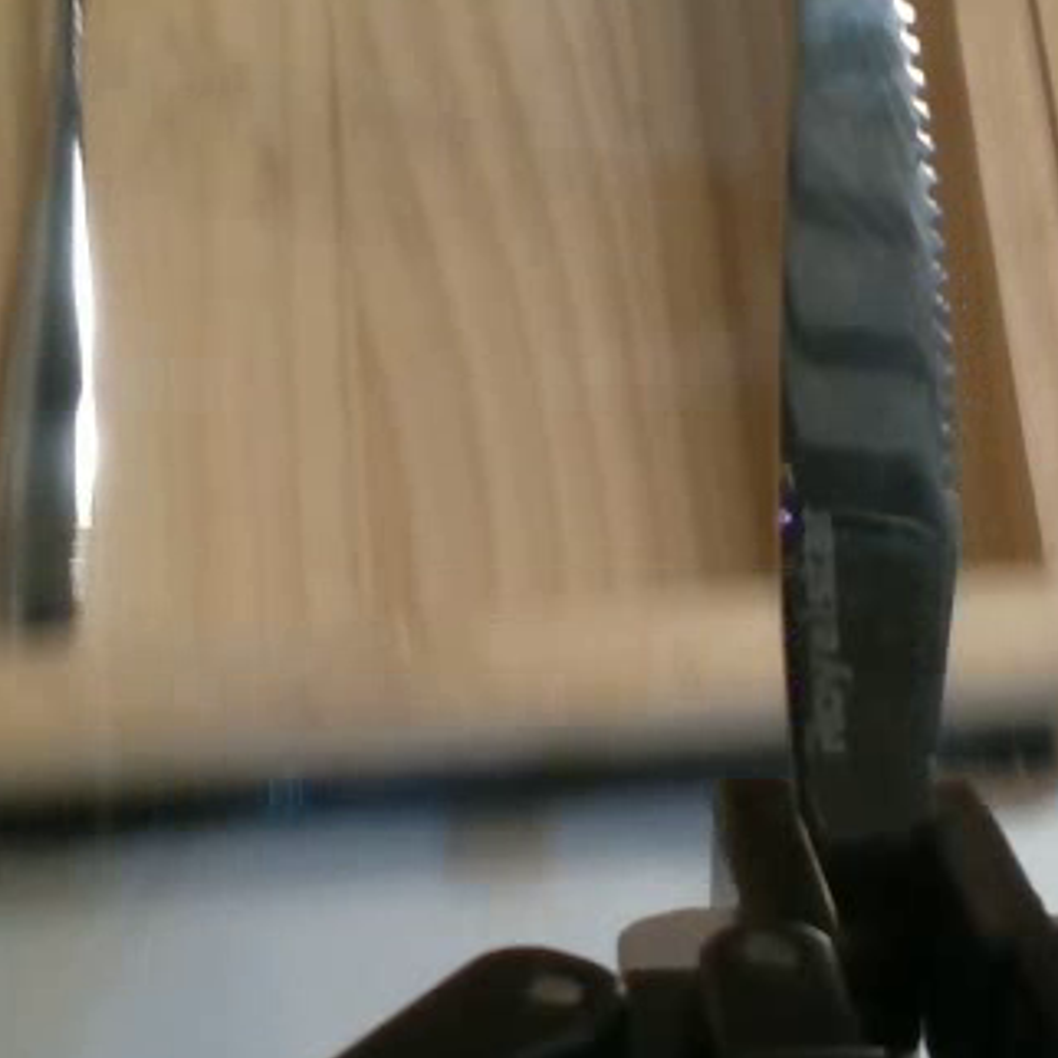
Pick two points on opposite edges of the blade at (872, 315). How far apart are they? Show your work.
Real size ≈ 1.4 cm
Edge pixels: (786, 315), (947, 315)
Size in the image = 947 - 786 = 161 px
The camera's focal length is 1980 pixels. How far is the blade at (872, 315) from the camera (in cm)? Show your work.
Depth = focal length × real size / size in the image = 1980 × 1.4 / 161 = 17.2 cm
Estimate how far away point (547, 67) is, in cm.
43.7
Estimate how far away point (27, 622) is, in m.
0.392
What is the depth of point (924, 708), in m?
0.171
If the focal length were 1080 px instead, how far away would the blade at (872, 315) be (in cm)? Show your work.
Depth = focal length × real size / size in the image = 1080 × 1.4 / 161 = 9.4 cm
